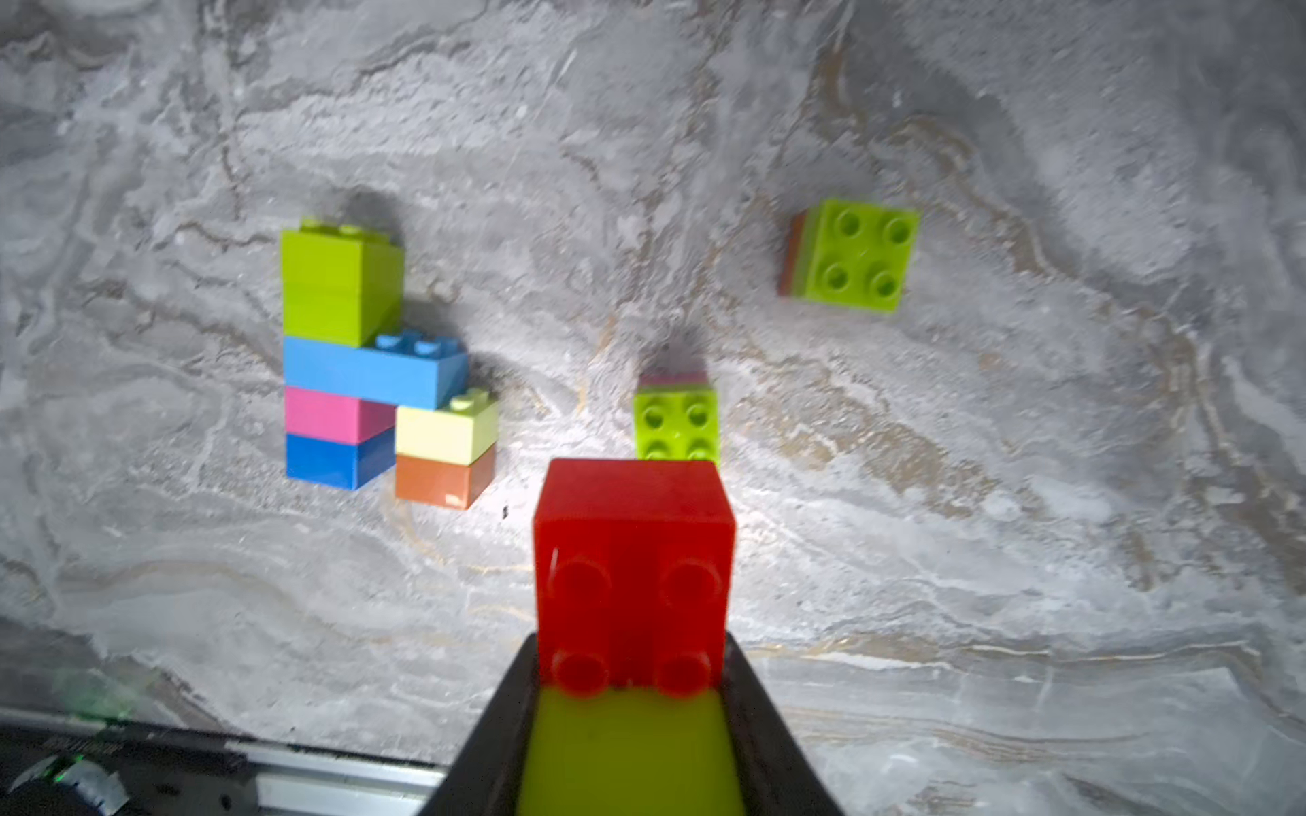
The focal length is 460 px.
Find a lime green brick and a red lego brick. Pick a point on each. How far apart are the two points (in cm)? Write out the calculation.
Lime green brick: pixel (632, 752), depth ≈ 6.6 cm
Red lego brick: pixel (632, 522), depth ≈ 7.0 cm
Difference across the image ≈ 3.0 cm
Depth difference = 7.0 - 6.6 = 0.4 cm
Straight-line distance = sqrt(difference across the image^2 + depth difference^2) = sqrt(3.0^2 + 0.4^2) = 3.0 cm
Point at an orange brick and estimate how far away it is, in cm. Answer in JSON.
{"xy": [432, 483], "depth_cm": 18.9}
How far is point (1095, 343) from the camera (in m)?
0.192
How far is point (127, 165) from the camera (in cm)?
20.1
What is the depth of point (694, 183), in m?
0.190
